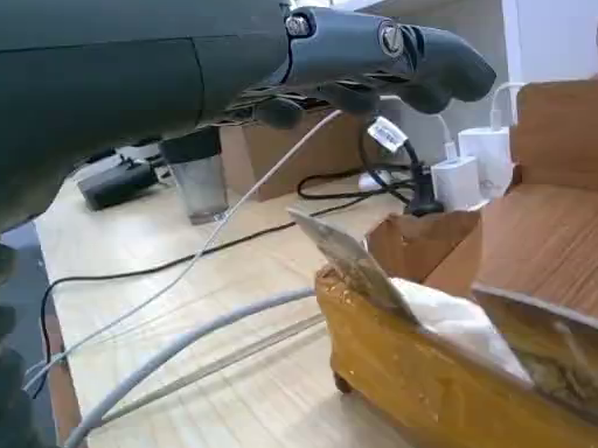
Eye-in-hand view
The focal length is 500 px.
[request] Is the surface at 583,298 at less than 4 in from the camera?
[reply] no
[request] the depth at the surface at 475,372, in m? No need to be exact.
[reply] 0.16 m
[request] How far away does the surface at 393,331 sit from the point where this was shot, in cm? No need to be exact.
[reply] 19 cm
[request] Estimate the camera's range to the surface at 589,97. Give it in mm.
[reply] 235 mm
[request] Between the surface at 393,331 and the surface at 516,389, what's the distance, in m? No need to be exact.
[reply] 0.05 m
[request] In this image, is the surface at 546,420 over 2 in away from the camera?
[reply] yes
